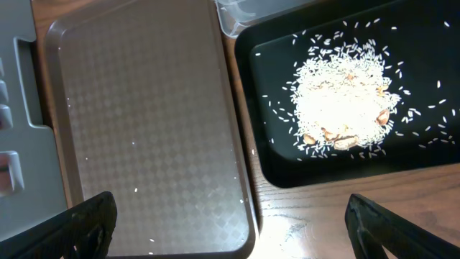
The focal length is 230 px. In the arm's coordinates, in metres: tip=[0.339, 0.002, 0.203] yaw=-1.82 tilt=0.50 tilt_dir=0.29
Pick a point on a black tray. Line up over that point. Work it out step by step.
Black tray: pixel (424, 42)
Going straight down, the gripper lands at: (273, 155)
Gap right in the picture: about 0.161 m
Gap up in the picture: about 0.128 m
Picture right, in the arm's axes = (cos(yaw), sin(yaw)) = (cos(-1.82), sin(-1.82)) = (-0.247, -0.969)
Picture up, in the arm's axes = (-sin(yaw), cos(yaw)) = (0.969, -0.247)
Move = gap right * picture right + gap up * picture up = 0.161 * (-0.247, -0.969) + 0.128 * (0.969, -0.247) = (0.084, -0.188) m
Target = tip + move = (0.339, 0.002) + (0.084, -0.188) = (0.423, -0.186) m
Distance to move = sqrt(0.084^2 + (-0.188)^2) = 0.206 m
Lined up to begin with (within 0.02 m)? 0.206 >= 0.02, so no
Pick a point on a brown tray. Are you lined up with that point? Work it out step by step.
Brown tray: pixel (151, 148)
Going straight down, the gripper lands at: (273, 155)
Gap right in the picture: about -0.179 m
Gap up in the picture: about 0.004 m
Picture right, in the arm's axes = (cos(yaw), sin(yaw)) = (cos(-1.82), sin(-1.82)) = (-0.247, -0.969)
Picture up, in the arm's axes = (-sin(yaw), cos(yaw)) = (0.969, -0.247)
Move = gap right * picture right + gap up * picture up = -0.179 * (-0.247, -0.969) + 0.004 * (0.969, -0.247) = (0.048, 0.172) m
Target = tip + move = (0.339, 0.002) + (0.048, 0.172) = (0.387, 0.174) m
Distance to move = sqrt(0.048^2 + 0.172^2) = 0.179 m
Lined up (within 0.02 m)? 0.179 >= 0.02, so no
